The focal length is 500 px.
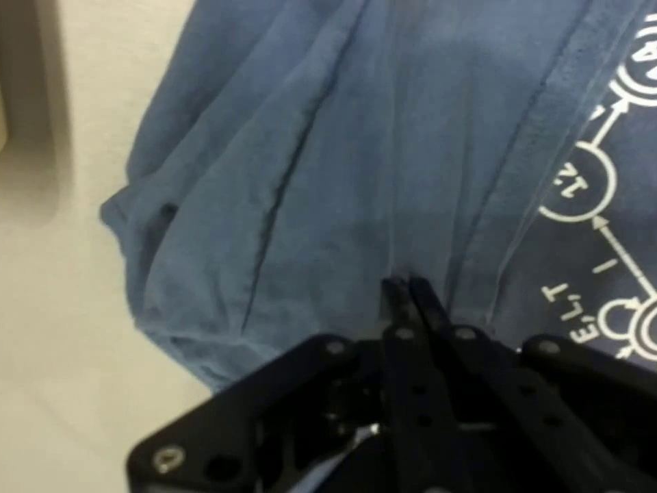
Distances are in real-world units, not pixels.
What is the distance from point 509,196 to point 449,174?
0.071 feet

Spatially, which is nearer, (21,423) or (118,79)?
(118,79)

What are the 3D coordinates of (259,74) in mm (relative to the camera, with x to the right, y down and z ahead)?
(-26, -65, 190)

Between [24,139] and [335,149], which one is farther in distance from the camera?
[24,139]

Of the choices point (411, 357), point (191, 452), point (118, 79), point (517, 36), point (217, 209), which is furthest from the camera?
point (118, 79)

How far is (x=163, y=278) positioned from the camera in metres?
0.208

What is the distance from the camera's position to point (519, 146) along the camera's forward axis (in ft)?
0.564

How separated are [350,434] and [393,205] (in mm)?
85

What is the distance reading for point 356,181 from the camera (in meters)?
0.184

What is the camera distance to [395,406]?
0.306 ft

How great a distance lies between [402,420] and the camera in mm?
89

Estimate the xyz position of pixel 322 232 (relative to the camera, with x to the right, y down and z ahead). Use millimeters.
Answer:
(-2, -5, 190)

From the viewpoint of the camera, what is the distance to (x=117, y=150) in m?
0.255

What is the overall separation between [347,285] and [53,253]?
19.9 centimetres

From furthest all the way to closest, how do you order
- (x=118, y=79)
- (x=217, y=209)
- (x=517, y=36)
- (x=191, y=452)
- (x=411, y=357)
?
(x=118, y=79) → (x=217, y=209) → (x=517, y=36) → (x=411, y=357) → (x=191, y=452)

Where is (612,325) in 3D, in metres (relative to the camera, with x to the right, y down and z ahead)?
(0.096, 0.027, 0.173)

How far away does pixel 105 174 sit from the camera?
0.263m

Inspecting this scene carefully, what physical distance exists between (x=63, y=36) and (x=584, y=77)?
0.743 feet

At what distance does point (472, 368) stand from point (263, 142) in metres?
0.116

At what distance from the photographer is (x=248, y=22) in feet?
0.639

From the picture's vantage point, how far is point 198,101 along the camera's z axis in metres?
0.206

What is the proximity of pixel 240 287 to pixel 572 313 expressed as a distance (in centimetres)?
12.1

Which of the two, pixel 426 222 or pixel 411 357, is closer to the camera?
pixel 411 357
